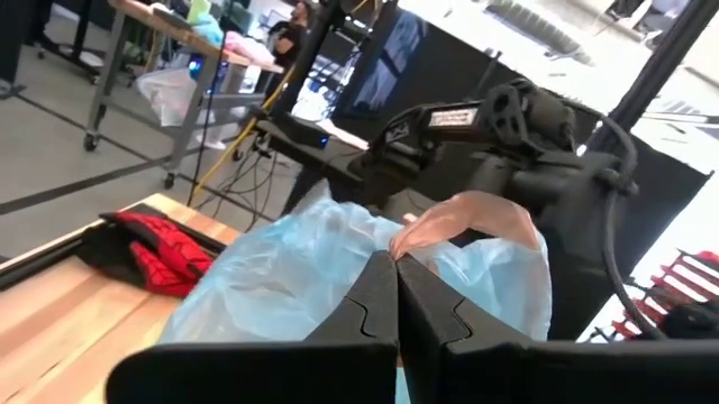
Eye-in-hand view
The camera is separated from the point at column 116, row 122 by 3.08 m.
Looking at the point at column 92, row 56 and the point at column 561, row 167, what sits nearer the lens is the point at column 561, row 167.
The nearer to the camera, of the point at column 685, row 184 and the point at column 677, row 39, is the point at column 677, row 39.
